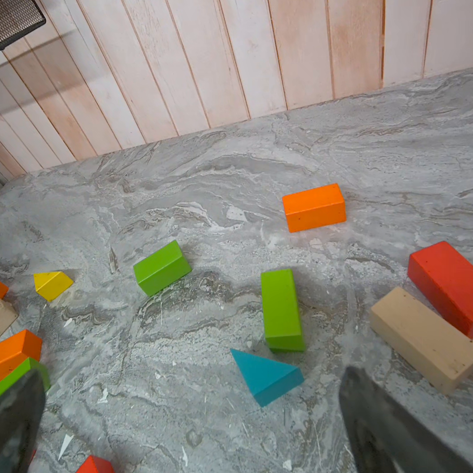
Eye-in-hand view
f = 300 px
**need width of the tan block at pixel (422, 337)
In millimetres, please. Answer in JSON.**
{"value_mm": 37}

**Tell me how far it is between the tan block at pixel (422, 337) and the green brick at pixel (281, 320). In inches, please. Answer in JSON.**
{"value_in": 3.8}

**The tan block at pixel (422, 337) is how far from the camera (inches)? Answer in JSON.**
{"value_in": 8.1}

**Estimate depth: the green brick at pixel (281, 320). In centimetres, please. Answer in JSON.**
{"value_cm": 25.2}

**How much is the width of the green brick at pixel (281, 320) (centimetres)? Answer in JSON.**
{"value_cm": 2.9}

